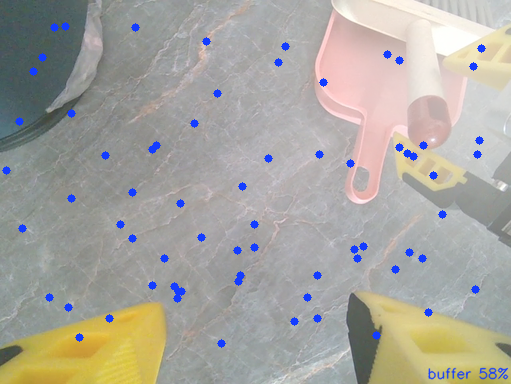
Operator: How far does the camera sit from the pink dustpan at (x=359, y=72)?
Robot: 30.8 cm
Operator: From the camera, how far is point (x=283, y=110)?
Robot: 30.2 cm
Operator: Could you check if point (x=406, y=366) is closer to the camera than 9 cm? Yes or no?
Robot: yes
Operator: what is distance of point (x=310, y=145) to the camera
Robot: 29.8 cm
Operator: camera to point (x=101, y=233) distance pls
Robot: 28.1 cm
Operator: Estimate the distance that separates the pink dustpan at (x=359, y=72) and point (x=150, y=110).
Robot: 20.7 cm
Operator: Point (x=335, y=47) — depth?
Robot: 31.0 cm
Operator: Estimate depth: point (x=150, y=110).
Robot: 29.8 cm
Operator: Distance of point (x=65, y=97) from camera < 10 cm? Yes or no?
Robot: no
